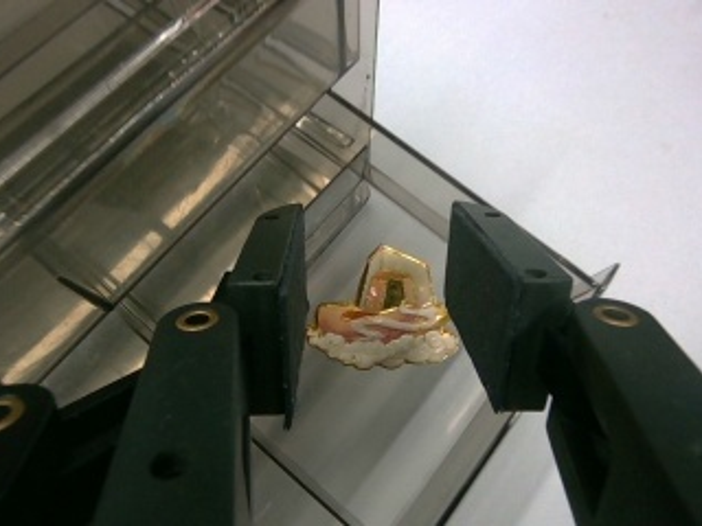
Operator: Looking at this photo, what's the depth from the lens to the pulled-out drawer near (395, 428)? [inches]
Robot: That's 6.0 inches.
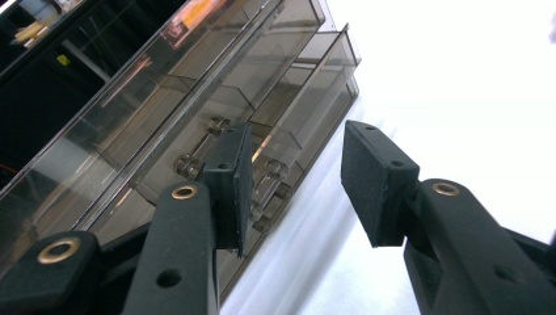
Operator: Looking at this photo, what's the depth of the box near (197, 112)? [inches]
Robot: That's 5.5 inches.
